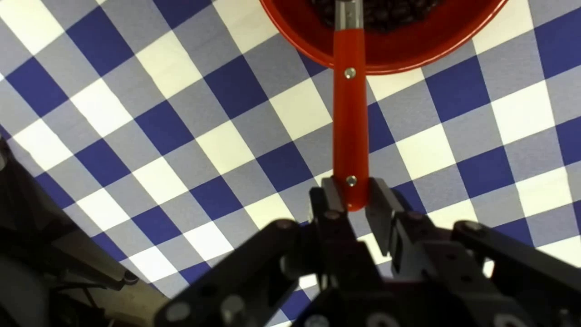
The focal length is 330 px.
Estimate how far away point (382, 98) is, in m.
0.28
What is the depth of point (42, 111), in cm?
31.5
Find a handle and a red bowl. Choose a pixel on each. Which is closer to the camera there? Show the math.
Handle: pixel (350, 101), depth ~ 16.2 cm
Red bowl: pixel (404, 49), depth ~ 22.6 cm
Depths: 16.2 < 22.6
Closer: handle
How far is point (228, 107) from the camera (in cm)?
29.6
